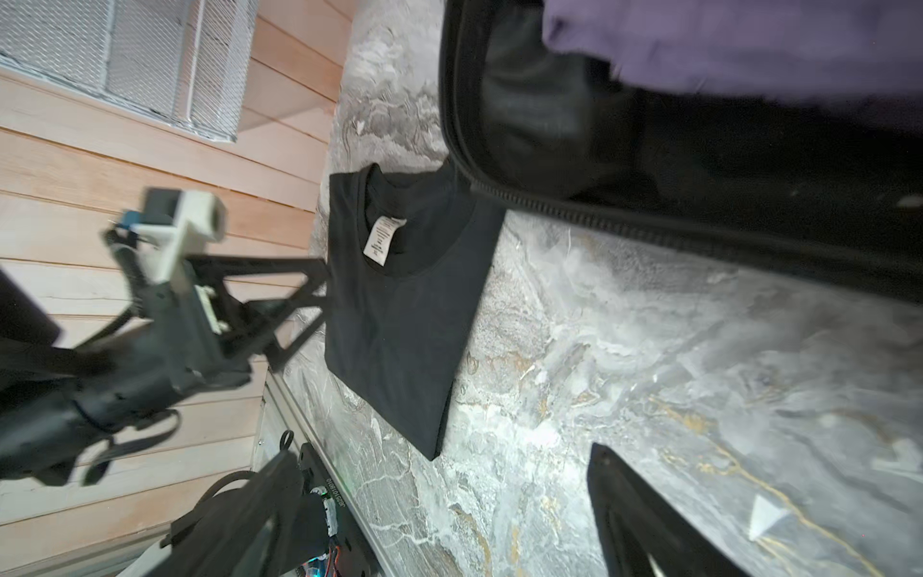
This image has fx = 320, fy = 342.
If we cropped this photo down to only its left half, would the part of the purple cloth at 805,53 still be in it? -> no
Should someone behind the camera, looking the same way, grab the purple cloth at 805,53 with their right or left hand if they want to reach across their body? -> left
